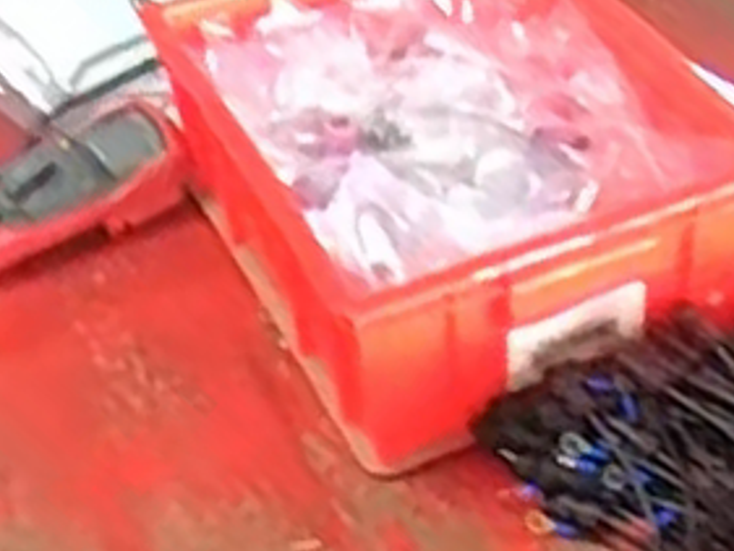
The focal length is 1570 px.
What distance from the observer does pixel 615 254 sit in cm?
94.6

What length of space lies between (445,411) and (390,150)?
21.1 cm

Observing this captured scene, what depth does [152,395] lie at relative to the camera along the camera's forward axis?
1054 mm

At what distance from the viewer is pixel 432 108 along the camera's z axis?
1114 mm

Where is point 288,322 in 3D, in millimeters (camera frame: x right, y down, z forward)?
(-53, 32, 1083)

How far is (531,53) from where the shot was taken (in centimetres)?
118.9

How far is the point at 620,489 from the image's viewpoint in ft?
3.012

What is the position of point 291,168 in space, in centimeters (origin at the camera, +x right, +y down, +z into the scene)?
(-5.1, -7.3, 107.7)

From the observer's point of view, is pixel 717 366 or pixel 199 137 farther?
pixel 199 137

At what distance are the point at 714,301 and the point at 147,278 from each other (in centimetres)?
42.2

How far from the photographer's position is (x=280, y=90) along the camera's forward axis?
111.2cm

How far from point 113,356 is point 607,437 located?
1.160 ft

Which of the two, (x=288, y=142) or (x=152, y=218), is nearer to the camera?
(x=288, y=142)

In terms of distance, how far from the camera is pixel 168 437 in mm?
1024

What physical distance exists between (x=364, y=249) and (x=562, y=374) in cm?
14.8

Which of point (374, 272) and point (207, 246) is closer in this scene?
point (374, 272)

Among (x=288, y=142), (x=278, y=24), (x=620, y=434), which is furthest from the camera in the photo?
(x=278, y=24)

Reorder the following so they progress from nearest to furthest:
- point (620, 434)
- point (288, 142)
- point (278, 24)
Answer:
point (620, 434), point (288, 142), point (278, 24)

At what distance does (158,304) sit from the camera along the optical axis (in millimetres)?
1129

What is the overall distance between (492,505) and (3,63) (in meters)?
0.708

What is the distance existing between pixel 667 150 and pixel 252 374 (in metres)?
0.321

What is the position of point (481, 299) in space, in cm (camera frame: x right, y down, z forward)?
(6.8, 1.4, 91.8)

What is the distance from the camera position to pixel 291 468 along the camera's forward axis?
98.4cm
